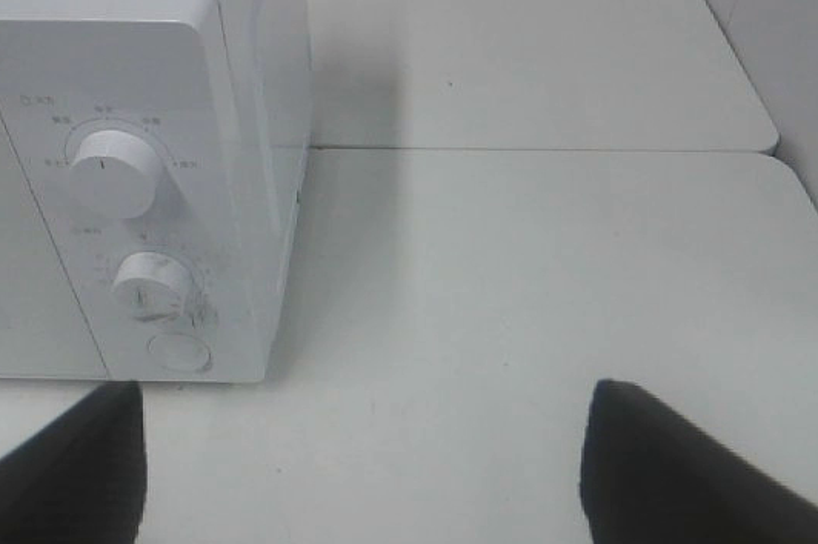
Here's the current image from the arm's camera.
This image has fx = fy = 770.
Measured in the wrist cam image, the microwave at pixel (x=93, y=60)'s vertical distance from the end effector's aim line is 29 mm up.
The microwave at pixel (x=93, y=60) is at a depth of 306 mm.
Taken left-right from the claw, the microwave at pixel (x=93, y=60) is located 103 mm left.
